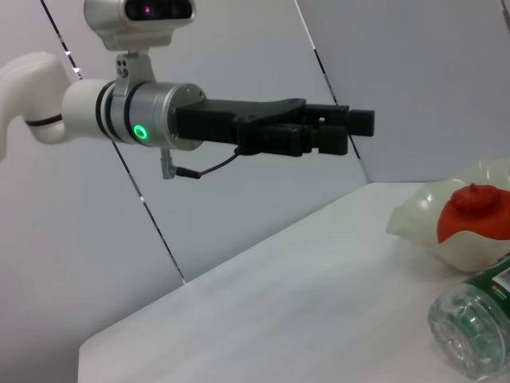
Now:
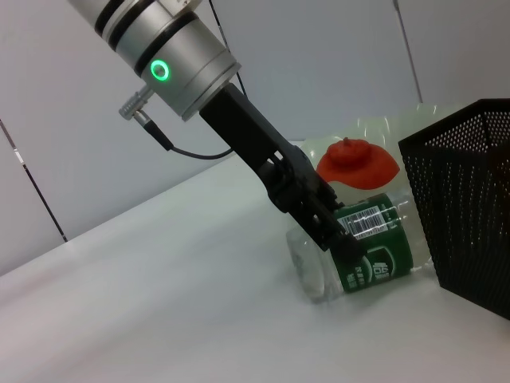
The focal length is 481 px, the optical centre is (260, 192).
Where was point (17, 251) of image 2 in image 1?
[142, 292]
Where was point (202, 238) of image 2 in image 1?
[318, 284]
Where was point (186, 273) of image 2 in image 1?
[306, 320]
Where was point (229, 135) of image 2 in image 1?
moved
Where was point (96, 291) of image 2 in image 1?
[218, 335]
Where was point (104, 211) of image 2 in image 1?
[218, 254]
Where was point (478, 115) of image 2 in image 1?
out of view
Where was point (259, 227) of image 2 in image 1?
[377, 274]
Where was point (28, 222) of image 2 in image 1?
[152, 264]
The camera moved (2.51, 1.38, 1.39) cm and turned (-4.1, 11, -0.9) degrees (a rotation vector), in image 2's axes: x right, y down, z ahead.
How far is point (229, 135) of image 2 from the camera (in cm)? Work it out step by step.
Match in image 1: it moved, so can't triangulate
Depth by eye ≈ 29.9 cm
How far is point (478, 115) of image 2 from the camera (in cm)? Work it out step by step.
Match in image 1: out of view, so can't triangulate
Depth by eye ≈ 30.8 cm
